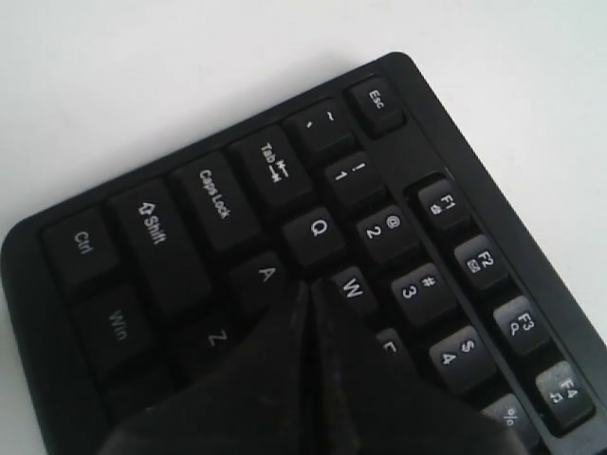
* **distance camera to the keyboard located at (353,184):** 13.6 centimeters
* **pre-approach fingertip alignment for the keyboard:** Right: 1.3 centimeters, then up: 3.3 centimeters
